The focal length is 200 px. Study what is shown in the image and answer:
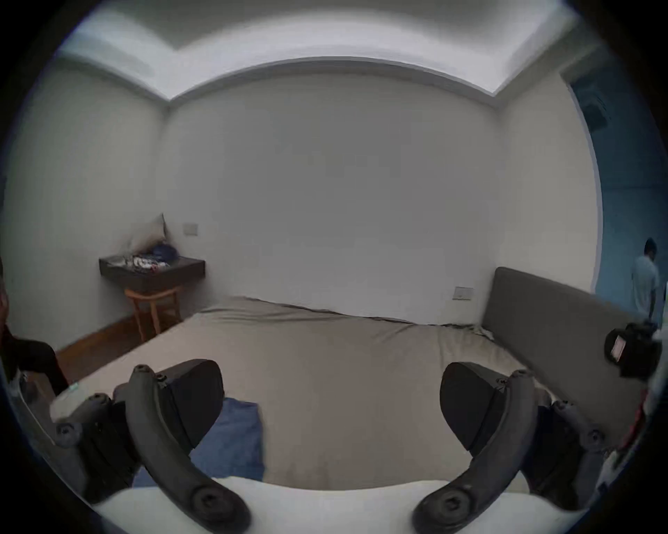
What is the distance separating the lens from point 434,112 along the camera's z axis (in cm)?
104.0

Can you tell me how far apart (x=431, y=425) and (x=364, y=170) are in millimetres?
1355

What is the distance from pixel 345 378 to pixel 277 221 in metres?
1.032

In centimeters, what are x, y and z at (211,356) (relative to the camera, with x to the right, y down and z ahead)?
(-51.7, 37.5, 67.8)

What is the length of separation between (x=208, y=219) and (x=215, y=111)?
98.4 centimetres

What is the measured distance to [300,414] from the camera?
49.7cm

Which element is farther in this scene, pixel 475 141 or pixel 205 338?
pixel 475 141

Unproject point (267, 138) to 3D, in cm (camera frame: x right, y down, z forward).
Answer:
(-47.9, -92.8, 117.0)

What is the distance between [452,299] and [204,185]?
2.094 metres

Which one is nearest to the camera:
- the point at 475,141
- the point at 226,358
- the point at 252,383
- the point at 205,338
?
the point at 252,383

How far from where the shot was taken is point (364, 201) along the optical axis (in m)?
1.209

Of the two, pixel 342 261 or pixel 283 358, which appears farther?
pixel 342 261

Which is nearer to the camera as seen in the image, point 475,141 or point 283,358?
point 283,358

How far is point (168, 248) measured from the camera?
1.277 meters

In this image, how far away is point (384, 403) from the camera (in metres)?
0.578

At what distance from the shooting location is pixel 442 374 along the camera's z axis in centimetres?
73.3

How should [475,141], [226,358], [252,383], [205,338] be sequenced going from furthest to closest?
[475,141] > [205,338] > [226,358] > [252,383]

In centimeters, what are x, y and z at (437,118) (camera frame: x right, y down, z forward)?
(75.3, -109.5, 104.9)

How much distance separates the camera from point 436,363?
32.24 inches

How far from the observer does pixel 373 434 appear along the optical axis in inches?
17.42

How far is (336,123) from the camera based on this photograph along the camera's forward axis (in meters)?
1.123

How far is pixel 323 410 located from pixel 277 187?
50.08 inches

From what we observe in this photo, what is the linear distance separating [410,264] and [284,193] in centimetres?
96.0
